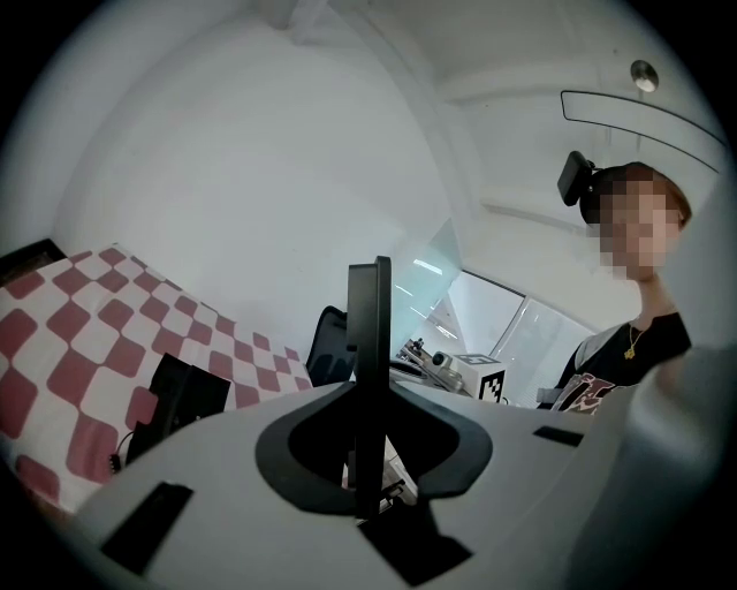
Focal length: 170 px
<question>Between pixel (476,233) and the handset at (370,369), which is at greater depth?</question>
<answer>pixel (476,233)</answer>
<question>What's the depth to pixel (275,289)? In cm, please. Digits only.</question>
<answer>108.2</answer>
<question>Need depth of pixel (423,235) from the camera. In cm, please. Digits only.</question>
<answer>153.3</answer>
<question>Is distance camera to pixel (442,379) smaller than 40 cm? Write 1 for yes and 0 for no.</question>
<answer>1</answer>
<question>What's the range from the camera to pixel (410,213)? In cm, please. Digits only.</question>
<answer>136.6</answer>
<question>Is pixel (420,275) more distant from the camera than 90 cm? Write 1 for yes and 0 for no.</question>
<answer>1</answer>
